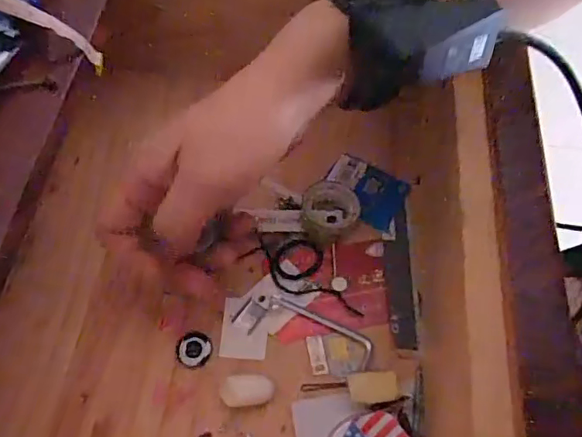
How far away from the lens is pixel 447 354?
279 millimetres

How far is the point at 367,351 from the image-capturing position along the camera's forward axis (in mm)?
286

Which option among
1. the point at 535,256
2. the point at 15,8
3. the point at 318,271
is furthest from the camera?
the point at 318,271

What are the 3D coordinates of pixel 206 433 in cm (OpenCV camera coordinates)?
(-4.5, 11.3, 26.8)

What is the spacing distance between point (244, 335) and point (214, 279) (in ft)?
0.127

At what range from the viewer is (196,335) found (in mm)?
292

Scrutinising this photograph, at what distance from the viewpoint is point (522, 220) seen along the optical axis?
0.898ft

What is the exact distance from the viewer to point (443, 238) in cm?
30.8

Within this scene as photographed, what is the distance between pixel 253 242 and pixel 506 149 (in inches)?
6.06

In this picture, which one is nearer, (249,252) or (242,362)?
(242,362)

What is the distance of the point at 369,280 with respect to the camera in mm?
310

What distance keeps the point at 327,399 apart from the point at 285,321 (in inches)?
1.92

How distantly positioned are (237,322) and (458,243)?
137 mm

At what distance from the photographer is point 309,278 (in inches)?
12.14

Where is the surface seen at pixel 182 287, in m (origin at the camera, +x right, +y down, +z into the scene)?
(-0.065, 0.041, 0.303)

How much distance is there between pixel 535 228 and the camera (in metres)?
0.273

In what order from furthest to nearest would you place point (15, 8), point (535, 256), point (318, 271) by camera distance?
point (318, 271) > point (535, 256) > point (15, 8)

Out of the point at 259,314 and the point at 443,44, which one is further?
the point at 259,314

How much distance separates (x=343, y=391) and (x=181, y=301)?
0.106m

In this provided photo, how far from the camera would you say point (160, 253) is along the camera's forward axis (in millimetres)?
307

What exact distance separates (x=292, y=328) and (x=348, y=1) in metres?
0.176

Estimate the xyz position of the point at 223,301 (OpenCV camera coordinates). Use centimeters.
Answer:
(-4.0, 4.9, 30.1)

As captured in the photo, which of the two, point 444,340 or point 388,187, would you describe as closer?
point 444,340
